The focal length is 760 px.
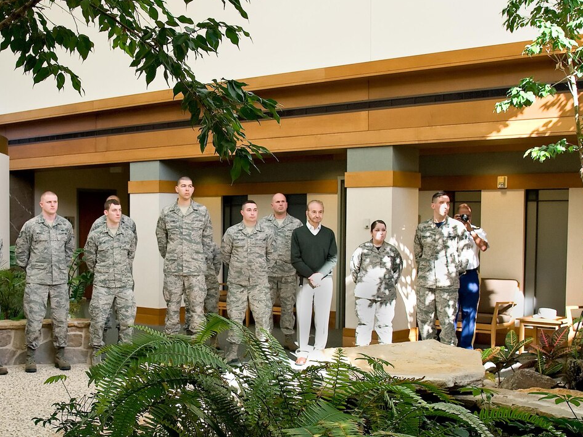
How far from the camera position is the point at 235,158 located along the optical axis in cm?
247

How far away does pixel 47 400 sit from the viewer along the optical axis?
5.61m

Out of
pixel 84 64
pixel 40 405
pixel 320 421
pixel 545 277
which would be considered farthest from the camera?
pixel 84 64

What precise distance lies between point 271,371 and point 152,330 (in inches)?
14.1

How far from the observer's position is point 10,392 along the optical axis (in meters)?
5.84

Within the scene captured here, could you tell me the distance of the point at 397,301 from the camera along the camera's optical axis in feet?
28.2

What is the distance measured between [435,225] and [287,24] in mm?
3554

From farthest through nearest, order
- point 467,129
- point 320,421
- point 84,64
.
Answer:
1. point 84,64
2. point 467,129
3. point 320,421

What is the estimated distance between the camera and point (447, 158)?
10129 millimetres

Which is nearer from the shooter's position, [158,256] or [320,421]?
[320,421]

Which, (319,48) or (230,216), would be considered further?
(230,216)

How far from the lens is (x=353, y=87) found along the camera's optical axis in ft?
28.7

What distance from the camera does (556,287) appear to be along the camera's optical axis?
9.43m

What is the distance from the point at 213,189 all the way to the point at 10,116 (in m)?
3.62

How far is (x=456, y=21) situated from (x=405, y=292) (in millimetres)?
2954

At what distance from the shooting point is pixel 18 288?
307 inches

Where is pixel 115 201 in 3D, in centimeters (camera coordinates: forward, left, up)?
(705, 167, 17)

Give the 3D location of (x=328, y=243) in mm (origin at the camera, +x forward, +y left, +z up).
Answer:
(7610, -348, -249)

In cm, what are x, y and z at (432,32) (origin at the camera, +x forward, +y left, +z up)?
(856, -150, 202)

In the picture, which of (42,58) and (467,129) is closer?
(42,58)

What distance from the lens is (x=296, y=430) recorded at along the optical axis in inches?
57.6

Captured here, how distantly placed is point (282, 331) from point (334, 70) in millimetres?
2975

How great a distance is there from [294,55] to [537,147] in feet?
10.2
